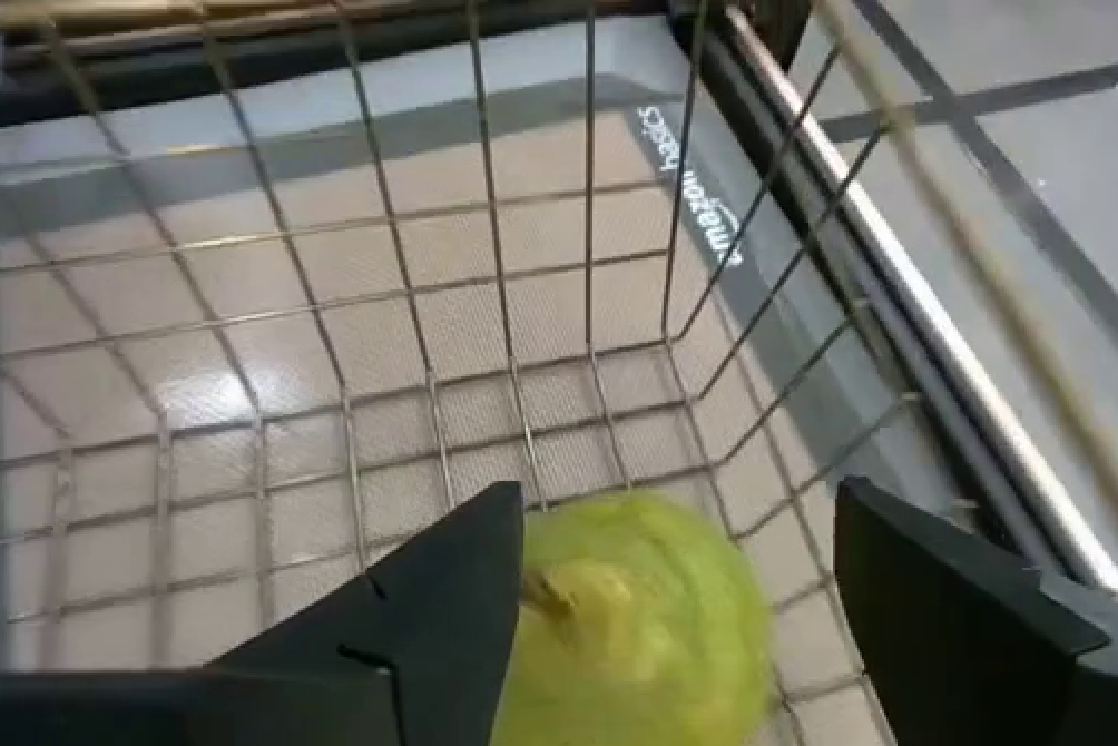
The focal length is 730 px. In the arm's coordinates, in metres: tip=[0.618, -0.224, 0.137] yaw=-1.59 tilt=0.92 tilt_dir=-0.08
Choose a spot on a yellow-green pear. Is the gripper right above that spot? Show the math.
Yellow-green pear: at (629, 646)
Going straight down, the gripper lands at: (656, 608)
Gap right in the image ~ -0.005 m
Gap up in the image ~ -0.008 m
Image right, in the arm's axes = (cos(yaw), sin(yaw)) = (cos(-1.59), sin(-1.59)) = (-0.019, -1.000)
Image up, in the arm's axes = (-sin(yaw), cos(yaw)) = (1.000, -0.019)
Move = gap right * image right + gap up * image up = -0.005 * (-0.019, -1.000) + (-0.008) * (1.000, -0.019) = (-0.008, 0.005) m
Goal = tip + move = (0.618, -0.224) + (-0.008, 0.005) = (0.610, -0.219) m
Distance to move = sqrt((-0.008)**2 + 0.005**2) = 0.009 m
Lined up (within 0.02 m)? 0.009 < 0.02, so yes
